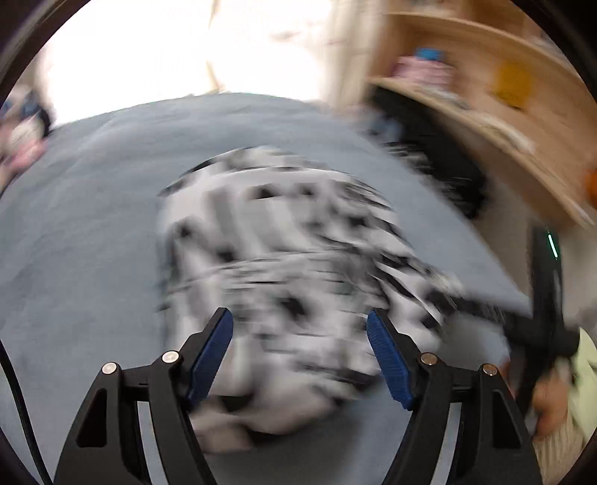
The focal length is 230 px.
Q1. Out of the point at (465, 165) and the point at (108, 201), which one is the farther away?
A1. point at (465, 165)

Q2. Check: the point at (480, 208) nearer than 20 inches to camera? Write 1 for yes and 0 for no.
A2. 0

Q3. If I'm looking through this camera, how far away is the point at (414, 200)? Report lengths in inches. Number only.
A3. 18.1

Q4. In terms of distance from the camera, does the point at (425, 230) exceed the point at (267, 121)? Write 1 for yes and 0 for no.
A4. 0

